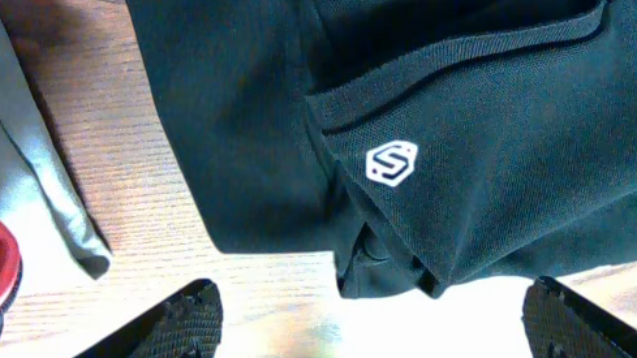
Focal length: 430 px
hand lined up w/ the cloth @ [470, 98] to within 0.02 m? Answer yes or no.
no

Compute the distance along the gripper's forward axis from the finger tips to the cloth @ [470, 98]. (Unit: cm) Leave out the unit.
6.8

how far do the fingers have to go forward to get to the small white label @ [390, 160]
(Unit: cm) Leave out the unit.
6.3

